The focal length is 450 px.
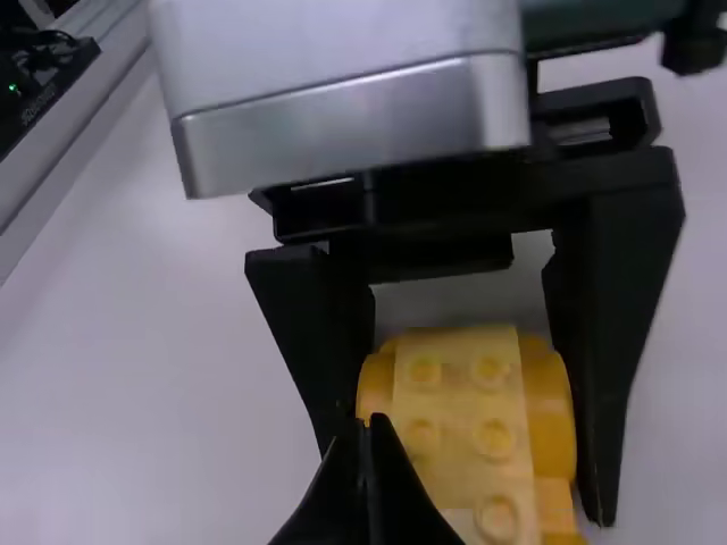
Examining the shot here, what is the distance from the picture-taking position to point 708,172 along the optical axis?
18.0 centimetres

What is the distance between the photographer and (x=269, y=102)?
66 mm

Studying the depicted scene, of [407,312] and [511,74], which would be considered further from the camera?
[407,312]

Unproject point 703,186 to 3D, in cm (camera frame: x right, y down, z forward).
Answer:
(13.5, -3.6, 17.6)

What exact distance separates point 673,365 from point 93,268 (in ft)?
0.863

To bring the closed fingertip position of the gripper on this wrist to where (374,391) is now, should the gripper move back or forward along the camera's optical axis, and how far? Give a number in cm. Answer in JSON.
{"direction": "forward", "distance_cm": 1.9}

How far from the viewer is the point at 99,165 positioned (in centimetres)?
31.2

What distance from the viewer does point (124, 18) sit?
0.417 metres

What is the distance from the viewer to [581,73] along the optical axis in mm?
245

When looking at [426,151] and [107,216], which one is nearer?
[426,151]

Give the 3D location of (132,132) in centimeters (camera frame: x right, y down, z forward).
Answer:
(-17.5, -11.0, 33.3)

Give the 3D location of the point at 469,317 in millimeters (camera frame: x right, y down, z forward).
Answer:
(38, 15, 164)

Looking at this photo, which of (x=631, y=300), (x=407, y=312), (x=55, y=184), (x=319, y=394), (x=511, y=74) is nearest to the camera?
(x=511, y=74)

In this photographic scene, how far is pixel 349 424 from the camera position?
8.7 centimetres

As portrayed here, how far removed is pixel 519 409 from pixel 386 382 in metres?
0.033

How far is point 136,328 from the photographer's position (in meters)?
0.201

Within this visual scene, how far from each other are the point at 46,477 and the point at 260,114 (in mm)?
172

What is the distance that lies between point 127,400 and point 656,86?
285 millimetres

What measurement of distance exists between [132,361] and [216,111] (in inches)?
6.13

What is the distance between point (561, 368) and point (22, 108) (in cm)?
34.4

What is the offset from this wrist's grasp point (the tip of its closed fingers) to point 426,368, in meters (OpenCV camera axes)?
(0.015, -0.012, 0.016)

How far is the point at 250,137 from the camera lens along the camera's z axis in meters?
0.067

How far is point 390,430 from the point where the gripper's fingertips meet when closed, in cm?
1.4

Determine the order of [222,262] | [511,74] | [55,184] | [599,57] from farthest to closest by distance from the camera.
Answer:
1. [55,184]
2. [599,57]
3. [222,262]
4. [511,74]

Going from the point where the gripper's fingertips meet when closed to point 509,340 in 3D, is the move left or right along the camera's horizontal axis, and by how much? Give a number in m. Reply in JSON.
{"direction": "right", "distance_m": 0.036}

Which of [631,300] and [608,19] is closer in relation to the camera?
[608,19]

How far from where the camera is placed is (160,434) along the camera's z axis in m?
0.163
